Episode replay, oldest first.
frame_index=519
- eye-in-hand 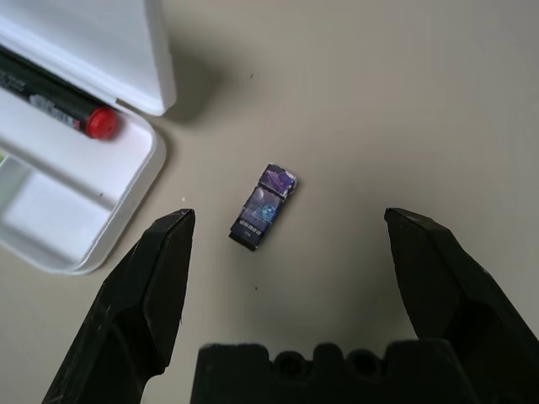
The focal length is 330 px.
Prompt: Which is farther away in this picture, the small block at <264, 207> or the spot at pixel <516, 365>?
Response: The small block at <264, 207>.

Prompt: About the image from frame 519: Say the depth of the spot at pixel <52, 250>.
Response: Approx. 0.168 metres.

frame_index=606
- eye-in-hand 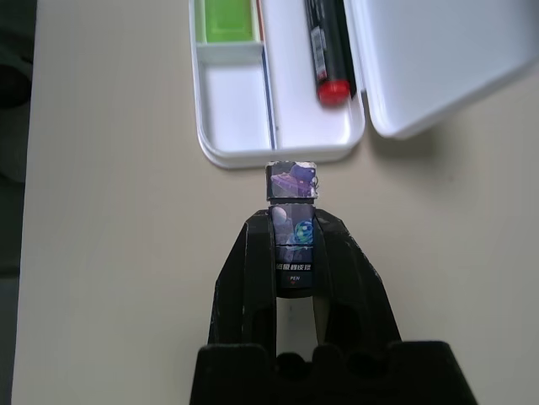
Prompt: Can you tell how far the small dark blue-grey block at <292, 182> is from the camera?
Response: Approx. 0.108 metres.

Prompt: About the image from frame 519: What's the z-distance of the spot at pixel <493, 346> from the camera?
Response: Approx. 0.072 metres.

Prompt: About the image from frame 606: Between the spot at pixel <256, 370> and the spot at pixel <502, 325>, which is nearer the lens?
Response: The spot at pixel <256, 370>.

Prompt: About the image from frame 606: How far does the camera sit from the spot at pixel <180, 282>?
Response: Approx. 0.164 metres.

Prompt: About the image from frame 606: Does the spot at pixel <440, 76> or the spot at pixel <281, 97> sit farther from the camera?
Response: The spot at pixel <281, 97>.

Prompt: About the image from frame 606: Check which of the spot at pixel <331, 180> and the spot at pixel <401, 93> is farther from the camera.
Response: The spot at pixel <331, 180>.

